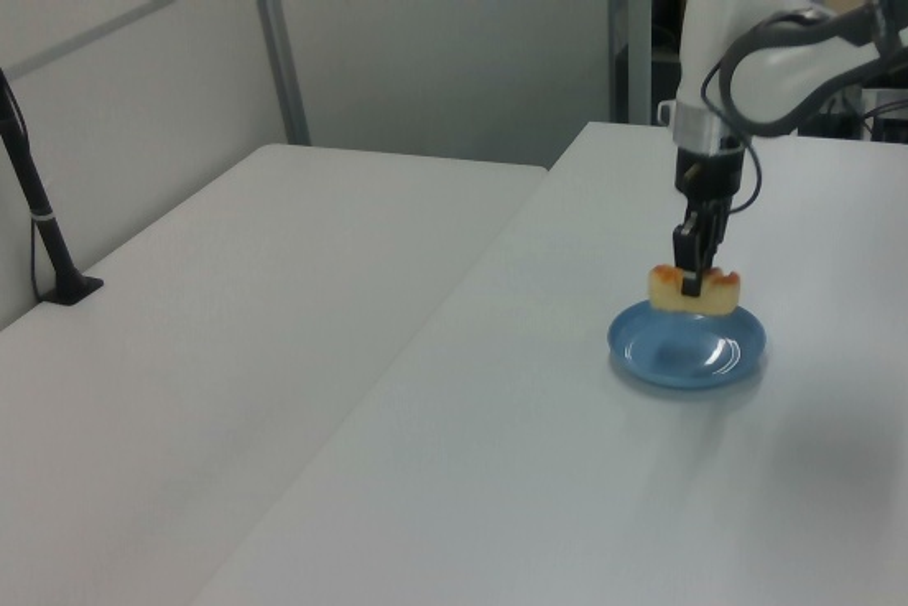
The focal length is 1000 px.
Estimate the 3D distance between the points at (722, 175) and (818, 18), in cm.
18.8
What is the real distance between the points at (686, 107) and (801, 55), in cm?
18.0
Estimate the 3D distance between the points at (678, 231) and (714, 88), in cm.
15.8
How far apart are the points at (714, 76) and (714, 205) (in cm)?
16.2
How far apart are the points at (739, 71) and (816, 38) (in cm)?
7.4
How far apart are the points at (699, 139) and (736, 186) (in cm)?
7.8
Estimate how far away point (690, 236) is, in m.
1.119
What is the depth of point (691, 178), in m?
1.116
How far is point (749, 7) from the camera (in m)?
1.006
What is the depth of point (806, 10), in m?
0.998
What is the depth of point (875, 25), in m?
0.881
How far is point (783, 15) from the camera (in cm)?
100.3
